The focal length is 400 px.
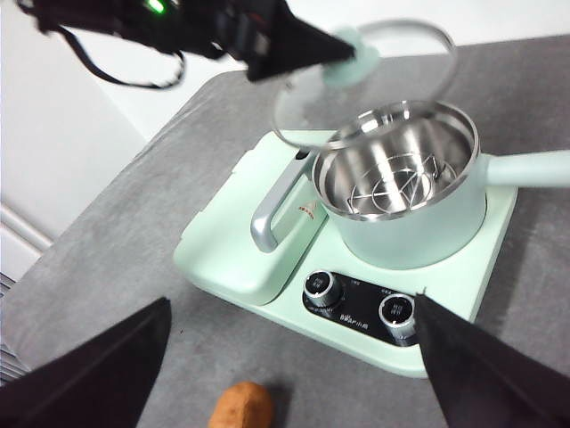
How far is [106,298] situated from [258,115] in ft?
1.492

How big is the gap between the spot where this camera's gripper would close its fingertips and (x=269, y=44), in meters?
0.253

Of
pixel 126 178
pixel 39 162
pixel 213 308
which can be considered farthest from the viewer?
pixel 39 162

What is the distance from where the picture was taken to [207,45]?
12.55 inches

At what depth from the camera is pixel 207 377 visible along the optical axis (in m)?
0.475

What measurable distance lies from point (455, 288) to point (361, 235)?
0.094 m

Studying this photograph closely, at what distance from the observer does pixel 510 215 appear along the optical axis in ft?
1.314

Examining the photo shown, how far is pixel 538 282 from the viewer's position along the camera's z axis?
0.387 m

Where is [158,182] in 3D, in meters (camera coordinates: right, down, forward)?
(-0.279, -0.063, 0.837)

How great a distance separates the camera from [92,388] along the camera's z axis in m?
0.082

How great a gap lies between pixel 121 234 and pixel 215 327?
1.141 feet

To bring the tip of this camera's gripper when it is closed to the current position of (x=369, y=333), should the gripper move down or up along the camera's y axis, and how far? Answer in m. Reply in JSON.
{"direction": "down", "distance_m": 0.080}

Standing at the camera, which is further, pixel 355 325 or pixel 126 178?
pixel 126 178

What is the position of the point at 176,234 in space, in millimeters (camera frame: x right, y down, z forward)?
(-198, 37, 690)

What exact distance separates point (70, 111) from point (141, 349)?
1.512 meters

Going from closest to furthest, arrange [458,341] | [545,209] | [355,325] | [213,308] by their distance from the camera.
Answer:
[458,341] → [355,325] → [545,209] → [213,308]

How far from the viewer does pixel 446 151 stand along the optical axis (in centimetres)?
39.8

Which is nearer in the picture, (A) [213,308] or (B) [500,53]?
(A) [213,308]

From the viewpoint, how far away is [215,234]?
49.7 cm

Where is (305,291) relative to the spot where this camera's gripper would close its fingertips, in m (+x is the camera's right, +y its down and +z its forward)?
(0.013, 0.049, 0.279)

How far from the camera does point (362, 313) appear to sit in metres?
0.379

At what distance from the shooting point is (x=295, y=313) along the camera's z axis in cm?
41.5

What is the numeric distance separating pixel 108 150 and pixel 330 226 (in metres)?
1.286

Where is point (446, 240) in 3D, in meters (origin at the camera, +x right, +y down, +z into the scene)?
(0.140, 0.025, 0.364)

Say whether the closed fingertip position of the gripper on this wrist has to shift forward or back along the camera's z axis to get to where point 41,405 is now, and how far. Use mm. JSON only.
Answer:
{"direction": "back", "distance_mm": 54}

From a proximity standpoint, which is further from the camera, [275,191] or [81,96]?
[81,96]

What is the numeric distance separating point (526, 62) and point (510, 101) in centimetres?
9.0
